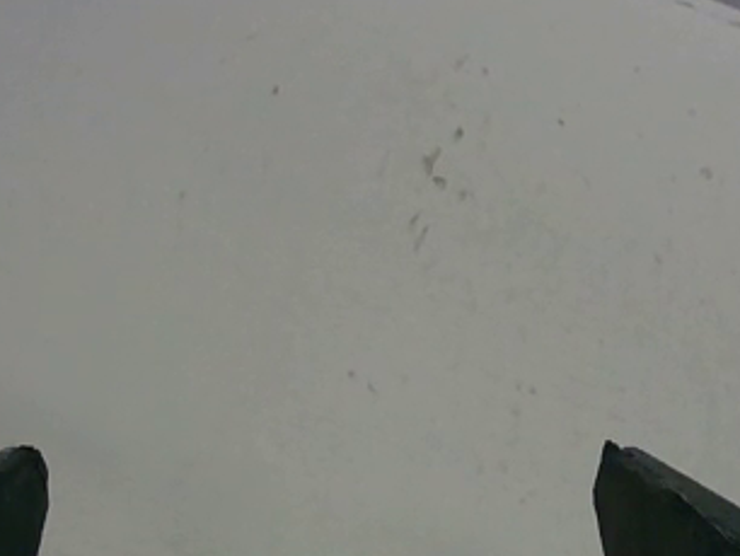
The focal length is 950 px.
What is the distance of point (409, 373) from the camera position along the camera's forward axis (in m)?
0.463

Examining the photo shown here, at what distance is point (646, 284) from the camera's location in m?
0.531

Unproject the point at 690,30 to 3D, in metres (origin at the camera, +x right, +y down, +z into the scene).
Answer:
(0.217, -0.166, 0.653)

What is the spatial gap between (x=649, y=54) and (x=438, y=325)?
268mm

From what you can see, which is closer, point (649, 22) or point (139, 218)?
point (139, 218)

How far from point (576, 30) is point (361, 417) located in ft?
1.040

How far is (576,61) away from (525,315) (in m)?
0.195

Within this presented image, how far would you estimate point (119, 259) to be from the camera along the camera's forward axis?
45.1 cm

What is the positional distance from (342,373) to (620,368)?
0.153m

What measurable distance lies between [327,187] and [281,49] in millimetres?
94

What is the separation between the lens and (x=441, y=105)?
55.6 centimetres

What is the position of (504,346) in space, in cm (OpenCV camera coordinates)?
(6.9, 3.6, 48.5)

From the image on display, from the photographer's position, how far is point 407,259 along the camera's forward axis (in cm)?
49.6

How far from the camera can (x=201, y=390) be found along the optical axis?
1.407ft

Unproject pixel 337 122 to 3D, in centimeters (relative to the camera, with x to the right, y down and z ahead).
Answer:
(-1.8, -8.5, 52.9)

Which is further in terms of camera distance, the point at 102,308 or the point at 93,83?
the point at 93,83

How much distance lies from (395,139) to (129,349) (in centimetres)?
19.6

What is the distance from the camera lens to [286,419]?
43.3 cm

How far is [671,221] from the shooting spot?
0.561 meters

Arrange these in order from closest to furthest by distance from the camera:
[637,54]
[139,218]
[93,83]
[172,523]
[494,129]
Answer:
[172,523]
[139,218]
[93,83]
[494,129]
[637,54]

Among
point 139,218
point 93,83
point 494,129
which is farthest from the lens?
point 494,129

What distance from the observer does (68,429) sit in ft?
1.322

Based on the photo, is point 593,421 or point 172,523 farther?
point 593,421
